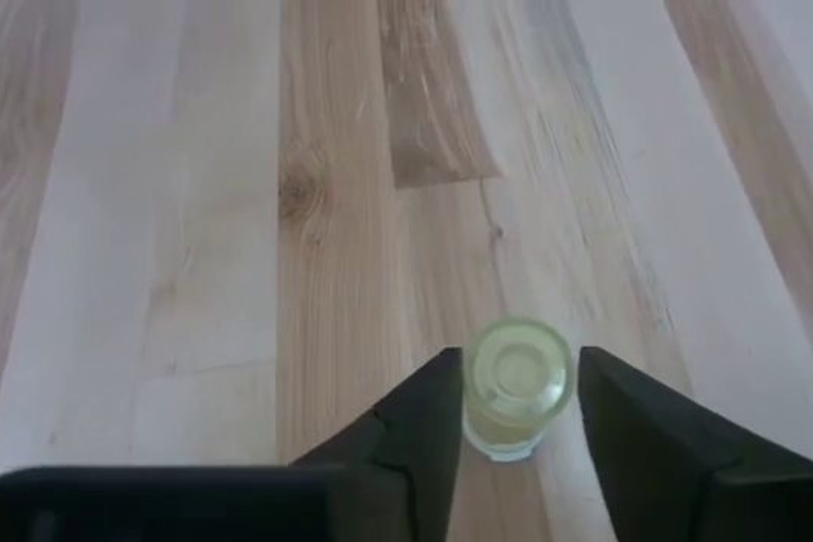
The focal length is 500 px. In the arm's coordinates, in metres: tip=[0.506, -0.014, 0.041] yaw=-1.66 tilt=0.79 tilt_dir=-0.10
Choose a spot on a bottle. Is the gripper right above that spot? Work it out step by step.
Bottle: at (515, 387)
Spot straight below the gripper: (522, 364)
Error right in the image ≈ -0.002 m
Error up in the image ≈ -0.006 m
Image right, in the arm's axes = (cos(yaw), sin(yaw)) = (cos(-1.66), sin(-1.66)) = (-0.089, -0.996)
Image up, in the arm's axes = (-sin(yaw), cos(yaw)) = (0.996, -0.089)
Move = error right × image right + error up × image up = -0.002 × (-0.089, -0.996) + (-0.006) × (0.996, -0.089) = (-0.006, 0.003) m
Goal = tip + move = (0.506, -0.014) + (-0.006, 0.003) = (0.500, -0.011) m
Length of the move = √((-0.006)² + 0.003²) = 0.007 m
Lined up (within 0.02 m)? 0.007 < 0.02, so yes
